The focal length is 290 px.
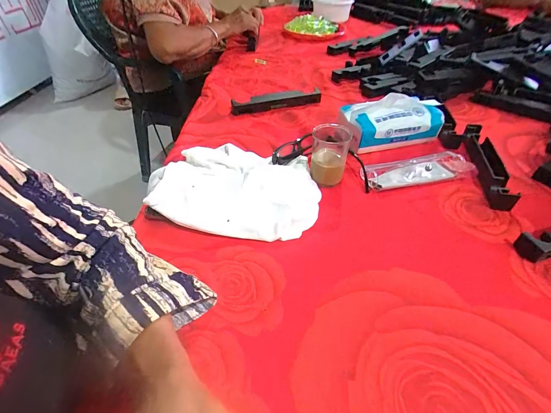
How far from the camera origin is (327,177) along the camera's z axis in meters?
0.419

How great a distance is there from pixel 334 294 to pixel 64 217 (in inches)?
10.38

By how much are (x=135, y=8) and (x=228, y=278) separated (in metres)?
0.765

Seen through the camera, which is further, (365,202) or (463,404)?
(365,202)

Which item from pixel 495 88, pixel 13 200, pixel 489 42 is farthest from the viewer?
pixel 489 42

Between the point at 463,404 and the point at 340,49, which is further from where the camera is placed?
the point at 340,49

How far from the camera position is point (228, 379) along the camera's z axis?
0.254m

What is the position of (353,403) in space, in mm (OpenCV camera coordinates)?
(64, 162, 236)

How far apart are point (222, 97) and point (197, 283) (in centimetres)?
48.7

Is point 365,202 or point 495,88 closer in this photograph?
point 365,202

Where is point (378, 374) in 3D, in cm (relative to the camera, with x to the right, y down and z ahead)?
(9.0, 14.6, 25.0)

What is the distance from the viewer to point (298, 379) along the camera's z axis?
25.0 cm

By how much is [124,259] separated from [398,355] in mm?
270

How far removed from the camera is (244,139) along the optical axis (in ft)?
1.774

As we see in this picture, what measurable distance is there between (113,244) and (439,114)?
0.504m

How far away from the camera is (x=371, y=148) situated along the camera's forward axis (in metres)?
0.481

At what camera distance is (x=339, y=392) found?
0.792ft

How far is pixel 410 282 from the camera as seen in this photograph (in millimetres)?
311

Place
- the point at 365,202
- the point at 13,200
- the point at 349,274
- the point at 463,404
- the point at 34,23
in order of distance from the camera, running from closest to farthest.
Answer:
the point at 13,200 < the point at 463,404 < the point at 349,274 < the point at 365,202 < the point at 34,23

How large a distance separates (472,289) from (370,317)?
0.118 metres

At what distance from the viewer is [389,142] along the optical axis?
18.87 inches

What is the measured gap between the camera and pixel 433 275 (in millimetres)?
316

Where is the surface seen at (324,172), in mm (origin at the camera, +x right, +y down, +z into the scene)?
(70, -49, 413)
